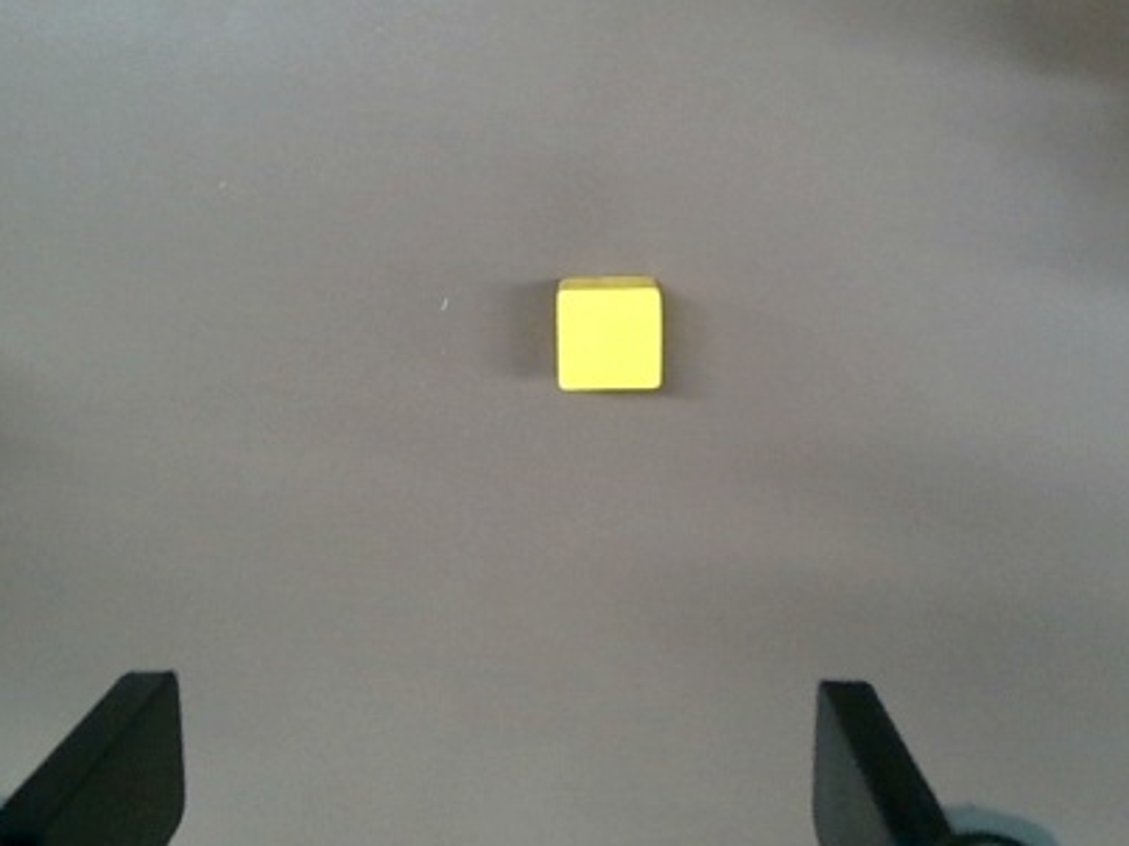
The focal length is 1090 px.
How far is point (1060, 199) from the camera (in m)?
0.556
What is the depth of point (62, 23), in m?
0.554
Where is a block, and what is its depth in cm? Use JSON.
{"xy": [607, 336], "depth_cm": 51.8}
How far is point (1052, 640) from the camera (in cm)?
58.8
